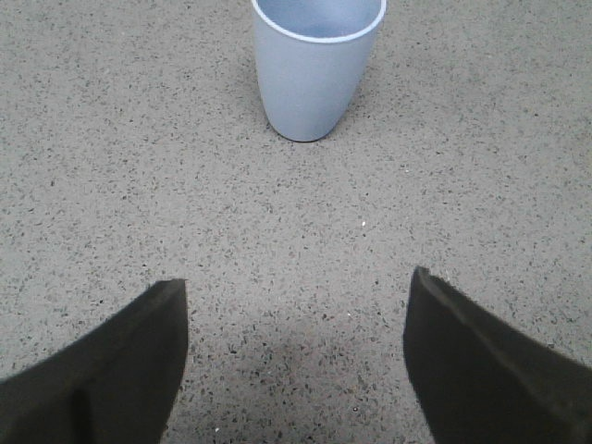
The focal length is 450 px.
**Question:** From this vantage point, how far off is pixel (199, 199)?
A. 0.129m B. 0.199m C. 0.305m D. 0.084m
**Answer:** C. 0.305m

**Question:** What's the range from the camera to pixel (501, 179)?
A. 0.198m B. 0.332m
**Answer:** B. 0.332m

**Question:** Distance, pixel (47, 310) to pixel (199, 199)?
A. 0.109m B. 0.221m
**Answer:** A. 0.109m

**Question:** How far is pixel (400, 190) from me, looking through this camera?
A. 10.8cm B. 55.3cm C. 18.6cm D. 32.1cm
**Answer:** D. 32.1cm

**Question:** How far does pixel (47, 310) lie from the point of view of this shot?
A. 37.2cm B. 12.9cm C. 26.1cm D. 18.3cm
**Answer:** C. 26.1cm

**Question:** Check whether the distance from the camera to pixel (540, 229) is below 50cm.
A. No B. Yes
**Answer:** B. Yes

